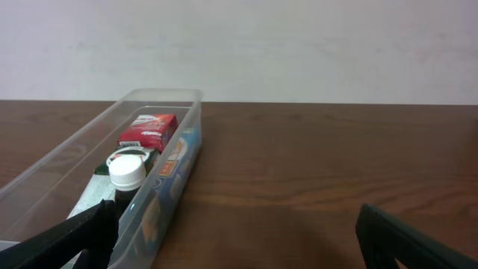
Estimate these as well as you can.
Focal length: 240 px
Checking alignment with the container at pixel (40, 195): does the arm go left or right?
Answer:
Looks like left.
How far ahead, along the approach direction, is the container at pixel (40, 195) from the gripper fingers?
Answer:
About 5.1 in.
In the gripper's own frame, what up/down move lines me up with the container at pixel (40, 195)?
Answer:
It's 3.6 in down.
